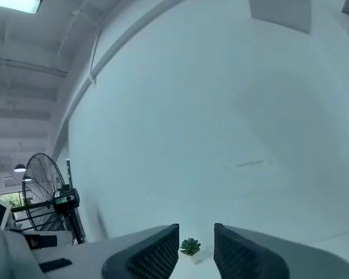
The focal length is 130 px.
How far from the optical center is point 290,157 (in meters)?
0.263

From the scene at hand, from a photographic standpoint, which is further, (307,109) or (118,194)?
(118,194)

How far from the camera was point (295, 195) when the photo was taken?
234mm

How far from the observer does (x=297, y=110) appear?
26.7 centimetres

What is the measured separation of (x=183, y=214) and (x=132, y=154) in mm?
396

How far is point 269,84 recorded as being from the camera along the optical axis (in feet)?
1.059

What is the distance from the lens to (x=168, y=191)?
498 millimetres

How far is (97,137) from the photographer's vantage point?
36.91 inches

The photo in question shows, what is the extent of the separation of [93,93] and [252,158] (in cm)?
134.5

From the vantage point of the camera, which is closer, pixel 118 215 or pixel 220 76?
pixel 220 76

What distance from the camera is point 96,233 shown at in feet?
3.195

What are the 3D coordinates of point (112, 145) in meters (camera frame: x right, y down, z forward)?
(-0.397, 0.028, 0.791)

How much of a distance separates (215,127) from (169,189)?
0.306 meters

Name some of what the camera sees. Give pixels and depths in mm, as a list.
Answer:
- small green plant (190, 246): 313 mm

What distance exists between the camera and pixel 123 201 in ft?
2.258

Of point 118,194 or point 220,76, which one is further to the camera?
point 118,194

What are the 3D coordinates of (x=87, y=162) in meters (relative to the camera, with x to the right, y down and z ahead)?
(-0.788, 0.182, 1.054)

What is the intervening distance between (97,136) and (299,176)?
117.5cm
